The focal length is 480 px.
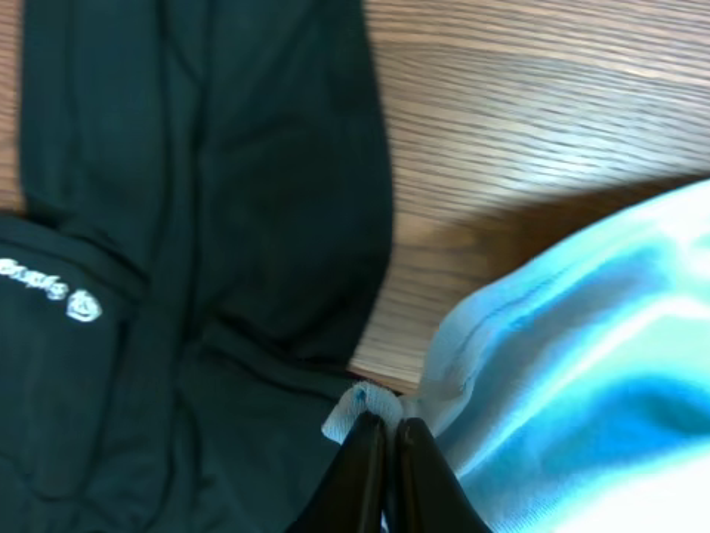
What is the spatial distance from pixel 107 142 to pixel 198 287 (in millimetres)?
88

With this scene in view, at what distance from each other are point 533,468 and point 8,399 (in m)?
0.305

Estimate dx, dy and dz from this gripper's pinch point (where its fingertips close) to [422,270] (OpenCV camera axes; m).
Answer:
(0.030, -0.032, 0.163)

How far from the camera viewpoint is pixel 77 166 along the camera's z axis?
26.3 centimetres

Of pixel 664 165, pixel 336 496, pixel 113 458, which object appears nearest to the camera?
pixel 336 496

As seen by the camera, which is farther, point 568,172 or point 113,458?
point 113,458

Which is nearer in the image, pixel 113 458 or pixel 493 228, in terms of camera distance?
pixel 493 228

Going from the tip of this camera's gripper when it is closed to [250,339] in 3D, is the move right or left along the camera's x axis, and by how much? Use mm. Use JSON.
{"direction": "left", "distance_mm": 64}

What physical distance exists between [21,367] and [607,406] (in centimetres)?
32.8

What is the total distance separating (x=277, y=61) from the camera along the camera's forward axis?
0.242 m

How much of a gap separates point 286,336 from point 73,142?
15.0cm

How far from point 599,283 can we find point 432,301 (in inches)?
3.42

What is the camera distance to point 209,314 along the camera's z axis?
27.5cm

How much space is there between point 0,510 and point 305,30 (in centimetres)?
35.0

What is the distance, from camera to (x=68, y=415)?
0.289m

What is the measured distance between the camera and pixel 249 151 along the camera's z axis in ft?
0.831

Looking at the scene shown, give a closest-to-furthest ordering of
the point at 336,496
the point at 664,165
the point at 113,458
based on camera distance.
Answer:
1. the point at 336,496
2. the point at 664,165
3. the point at 113,458

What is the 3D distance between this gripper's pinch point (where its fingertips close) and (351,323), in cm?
17.3

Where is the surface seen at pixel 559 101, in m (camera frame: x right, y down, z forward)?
(0.101, -0.081, 0.229)

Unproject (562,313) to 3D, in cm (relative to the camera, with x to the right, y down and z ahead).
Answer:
(10.7, 2.4, 23.8)

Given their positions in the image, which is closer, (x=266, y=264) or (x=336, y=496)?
(x=336, y=496)

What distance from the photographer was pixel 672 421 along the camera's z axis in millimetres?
239

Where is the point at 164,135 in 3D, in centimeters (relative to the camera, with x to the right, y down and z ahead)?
(-9.7, -6.7, 25.3)

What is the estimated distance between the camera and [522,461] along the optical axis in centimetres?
24.0

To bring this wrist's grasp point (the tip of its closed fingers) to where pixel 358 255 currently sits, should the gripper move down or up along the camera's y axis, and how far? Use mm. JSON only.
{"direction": "up", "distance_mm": 40}

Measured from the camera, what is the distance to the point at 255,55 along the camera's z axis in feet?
0.796

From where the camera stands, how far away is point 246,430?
28.2cm
